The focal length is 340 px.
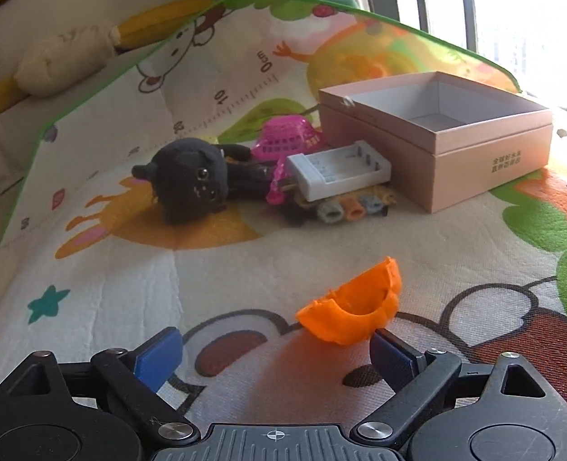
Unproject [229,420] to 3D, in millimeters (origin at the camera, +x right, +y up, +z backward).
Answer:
(-26, -91, -143)

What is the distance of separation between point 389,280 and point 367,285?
0.037 ft

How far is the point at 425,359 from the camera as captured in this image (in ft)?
0.323

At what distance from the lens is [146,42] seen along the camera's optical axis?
3.148 feet

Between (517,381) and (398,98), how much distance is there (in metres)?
0.409

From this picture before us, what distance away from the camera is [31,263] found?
29.0cm

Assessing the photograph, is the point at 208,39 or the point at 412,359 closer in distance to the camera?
the point at 412,359

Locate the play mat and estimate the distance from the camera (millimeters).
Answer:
(115, 278), 246 millimeters

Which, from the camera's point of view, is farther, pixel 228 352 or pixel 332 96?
pixel 332 96

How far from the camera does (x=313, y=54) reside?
52.6cm

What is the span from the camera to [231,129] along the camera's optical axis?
1.799 feet

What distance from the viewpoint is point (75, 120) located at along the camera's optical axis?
0.668 m

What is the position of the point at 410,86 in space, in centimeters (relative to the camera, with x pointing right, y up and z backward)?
(17.1, 19.5, -40.5)

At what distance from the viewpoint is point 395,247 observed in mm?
229

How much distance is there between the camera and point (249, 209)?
30.5 centimetres

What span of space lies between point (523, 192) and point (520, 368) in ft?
0.852

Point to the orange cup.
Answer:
(353, 307)

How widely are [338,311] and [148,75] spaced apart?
0.723 metres

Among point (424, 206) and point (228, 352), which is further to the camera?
point (424, 206)
